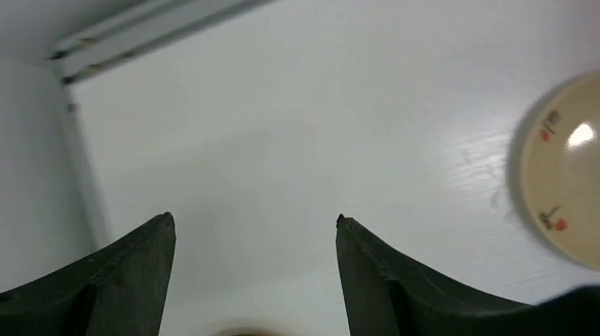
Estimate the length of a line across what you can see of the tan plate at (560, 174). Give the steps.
Actual size ≈ 11.4 cm
Opposite edges: (560, 93), (560, 248)
Size in pixels = 248 − 93 = 155 px
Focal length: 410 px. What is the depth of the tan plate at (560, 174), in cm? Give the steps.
Depth = focal length × actual size ÷ size in pixels = 410 × 11.4 ÷ 155 = 30.2 cm
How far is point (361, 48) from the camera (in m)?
0.338
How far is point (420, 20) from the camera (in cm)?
32.6
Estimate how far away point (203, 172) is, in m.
0.379
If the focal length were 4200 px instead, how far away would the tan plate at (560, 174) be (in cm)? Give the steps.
Depth = focal length × actual size ÷ size in pixels = 4200 × 11.4 ÷ 155 = 308.9 cm
